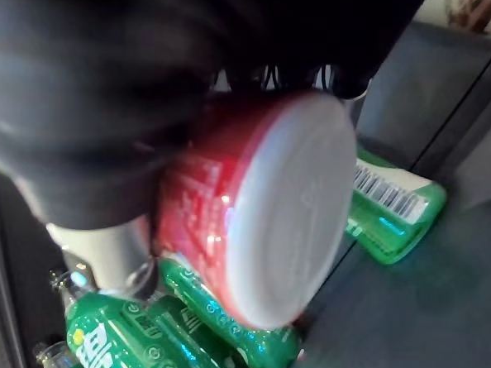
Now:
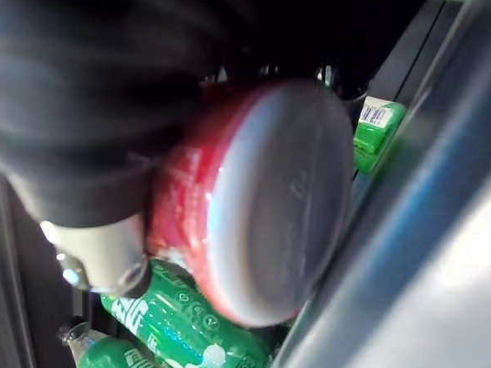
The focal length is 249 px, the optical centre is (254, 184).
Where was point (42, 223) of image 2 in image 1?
on the gripper
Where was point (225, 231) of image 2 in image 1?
moved
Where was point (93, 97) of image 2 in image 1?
on the gripper
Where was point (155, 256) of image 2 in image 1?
on the gripper
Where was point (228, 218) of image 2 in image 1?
moved
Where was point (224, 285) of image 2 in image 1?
moved
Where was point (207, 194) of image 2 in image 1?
moved
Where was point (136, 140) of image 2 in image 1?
on the gripper
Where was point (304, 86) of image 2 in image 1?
on the gripper
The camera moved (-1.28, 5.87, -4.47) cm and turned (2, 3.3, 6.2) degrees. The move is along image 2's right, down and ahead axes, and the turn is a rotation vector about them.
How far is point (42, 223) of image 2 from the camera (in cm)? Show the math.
In image 1: it moves with the camera, so can't triangulate
Depth by eye ≈ 6.0 cm
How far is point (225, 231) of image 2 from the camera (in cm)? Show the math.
In image 1: it moved, so can't triangulate
Depth by eye ≈ 6.0 cm
